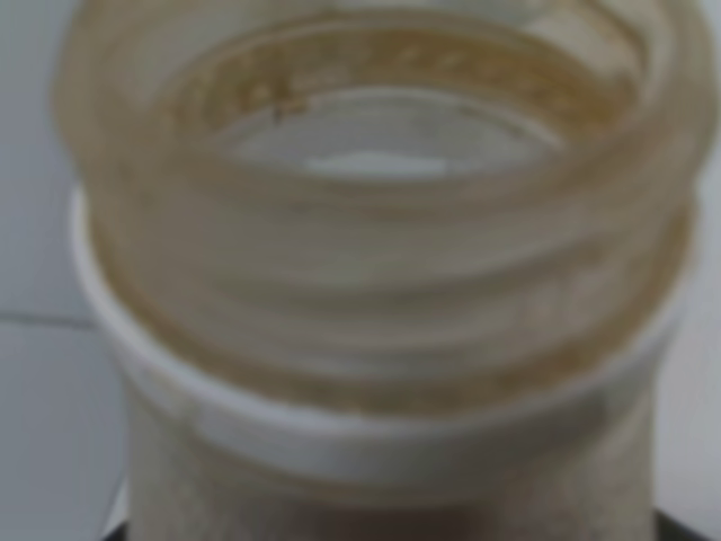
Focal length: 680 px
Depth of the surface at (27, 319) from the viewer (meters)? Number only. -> 0.462
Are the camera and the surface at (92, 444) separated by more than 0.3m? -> yes
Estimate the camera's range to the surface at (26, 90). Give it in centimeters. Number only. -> 43.3
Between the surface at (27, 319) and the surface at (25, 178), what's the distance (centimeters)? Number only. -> 9.4
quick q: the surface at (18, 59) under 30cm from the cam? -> no
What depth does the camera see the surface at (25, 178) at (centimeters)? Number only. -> 44.2
